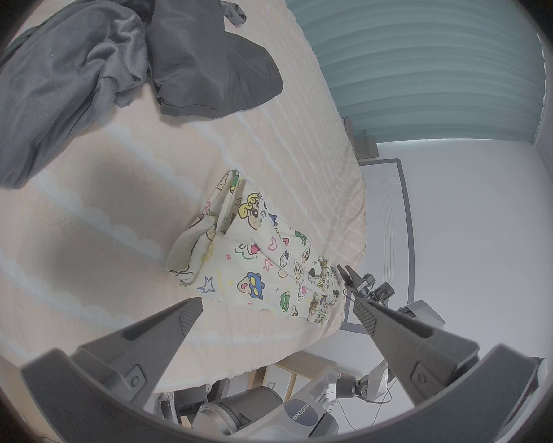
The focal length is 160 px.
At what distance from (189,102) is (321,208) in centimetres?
48.3

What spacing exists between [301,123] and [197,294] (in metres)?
0.494

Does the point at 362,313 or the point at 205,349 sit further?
the point at 205,349

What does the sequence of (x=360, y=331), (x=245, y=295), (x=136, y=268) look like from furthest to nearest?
(x=360, y=331) > (x=245, y=295) > (x=136, y=268)

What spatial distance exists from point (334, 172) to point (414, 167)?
3.679 feet

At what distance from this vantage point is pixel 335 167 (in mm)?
747

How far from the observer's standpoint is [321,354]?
0.911 meters

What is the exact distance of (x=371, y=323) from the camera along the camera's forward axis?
72 millimetres

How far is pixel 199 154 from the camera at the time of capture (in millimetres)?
177

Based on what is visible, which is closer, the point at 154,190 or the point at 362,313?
the point at 362,313

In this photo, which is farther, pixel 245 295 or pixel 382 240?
pixel 382 240

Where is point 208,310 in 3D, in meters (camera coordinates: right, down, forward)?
(-0.087, 0.112, 0.179)

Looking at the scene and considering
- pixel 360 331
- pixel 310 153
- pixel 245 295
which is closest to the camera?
pixel 245 295

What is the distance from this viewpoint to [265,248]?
0.230m

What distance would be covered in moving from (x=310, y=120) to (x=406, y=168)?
1287 mm

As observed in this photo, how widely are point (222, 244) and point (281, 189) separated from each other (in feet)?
0.620

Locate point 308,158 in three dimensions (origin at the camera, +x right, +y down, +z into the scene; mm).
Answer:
(95, -188, 456)

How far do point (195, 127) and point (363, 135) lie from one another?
187.9 centimetres

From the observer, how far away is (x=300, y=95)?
0.445 m

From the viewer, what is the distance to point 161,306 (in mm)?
132

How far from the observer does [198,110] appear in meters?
0.146

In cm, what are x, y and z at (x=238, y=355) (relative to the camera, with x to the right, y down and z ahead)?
(-6.3, 21.9, 21.2)

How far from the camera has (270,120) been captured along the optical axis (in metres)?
0.302
